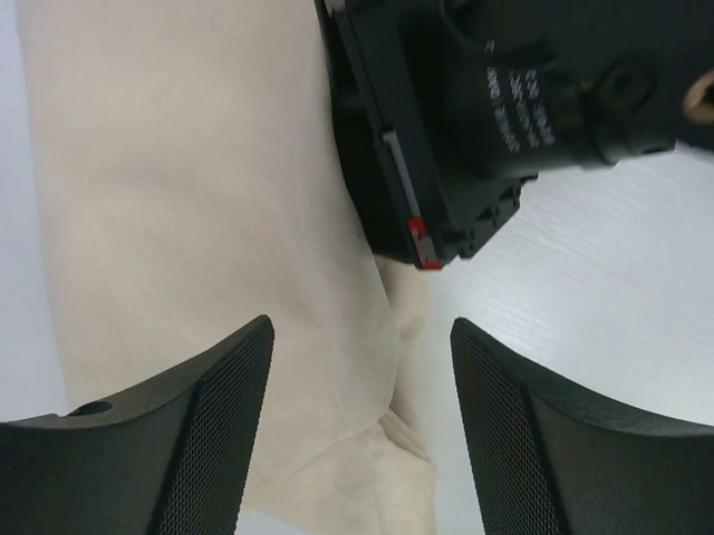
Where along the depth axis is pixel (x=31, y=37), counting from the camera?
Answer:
About 25.8 cm
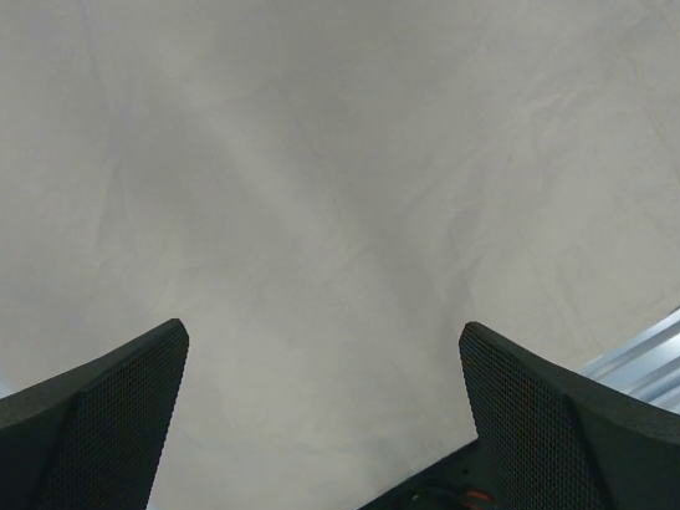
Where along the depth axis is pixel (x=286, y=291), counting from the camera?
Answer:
About 38.9 cm
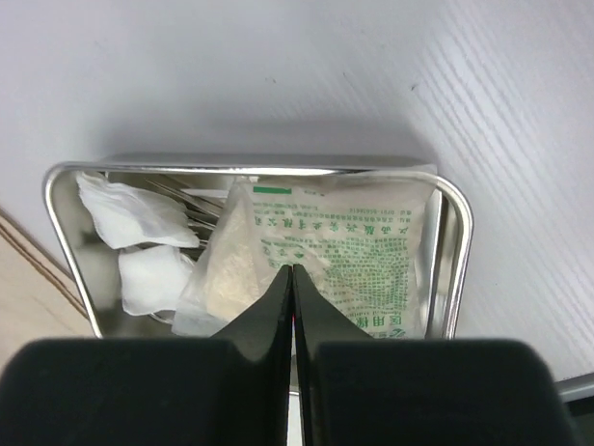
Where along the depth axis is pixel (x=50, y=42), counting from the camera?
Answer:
About 22.2 cm
